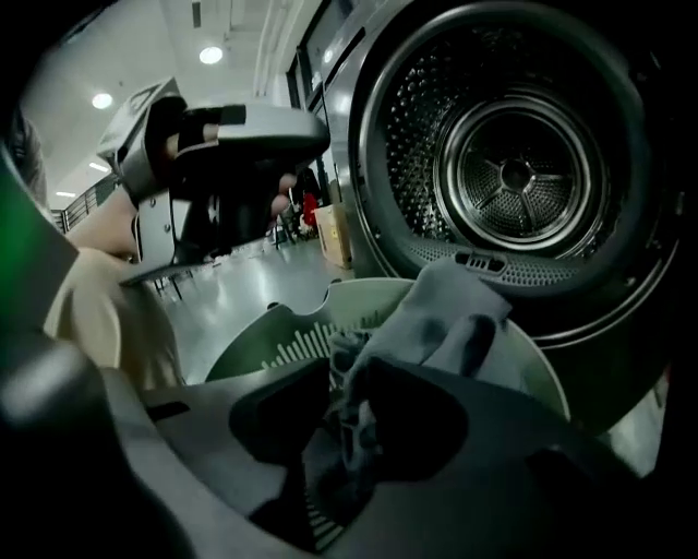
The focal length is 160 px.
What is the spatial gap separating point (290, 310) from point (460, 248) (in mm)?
314

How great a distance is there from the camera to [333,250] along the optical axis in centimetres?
138.6

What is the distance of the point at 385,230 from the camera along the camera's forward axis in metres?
0.315

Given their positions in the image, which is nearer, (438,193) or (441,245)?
(441,245)

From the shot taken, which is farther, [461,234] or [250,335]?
[461,234]

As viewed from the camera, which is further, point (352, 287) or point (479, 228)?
point (479, 228)

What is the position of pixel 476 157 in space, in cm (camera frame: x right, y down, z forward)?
(45.5, -42.0, 41.7)

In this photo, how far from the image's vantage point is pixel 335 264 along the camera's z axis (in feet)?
4.789

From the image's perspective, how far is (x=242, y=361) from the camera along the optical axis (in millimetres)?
198

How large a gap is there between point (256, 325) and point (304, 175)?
323.9cm

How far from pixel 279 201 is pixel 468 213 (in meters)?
0.676

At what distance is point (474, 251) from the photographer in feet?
0.718

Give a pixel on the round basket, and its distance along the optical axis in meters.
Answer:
(256,339), 0.226 meters

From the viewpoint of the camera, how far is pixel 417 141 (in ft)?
1.417

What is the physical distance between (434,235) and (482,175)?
0.287 metres

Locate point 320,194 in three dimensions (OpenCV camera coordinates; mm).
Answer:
(-533, -1579, 2975)

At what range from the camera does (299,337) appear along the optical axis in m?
0.295

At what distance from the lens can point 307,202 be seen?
280.1cm
